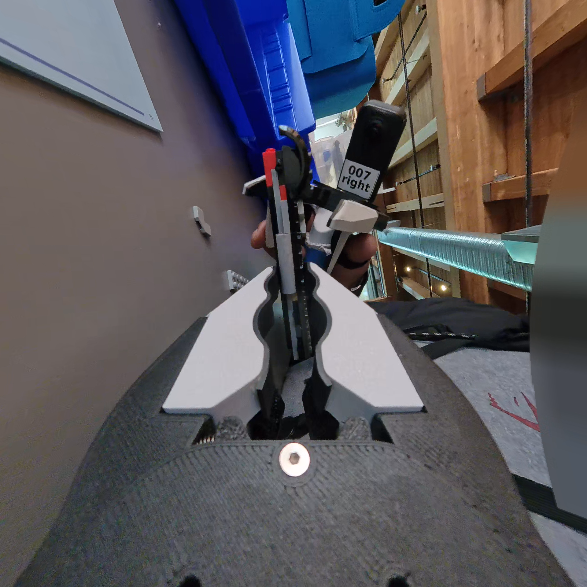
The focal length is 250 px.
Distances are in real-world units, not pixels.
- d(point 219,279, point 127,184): 3.3 inches.
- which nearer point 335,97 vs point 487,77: Point 335,97.
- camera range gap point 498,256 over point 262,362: 89.7 inches.
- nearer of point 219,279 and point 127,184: Point 127,184.
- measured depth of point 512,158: 123.7 inches.
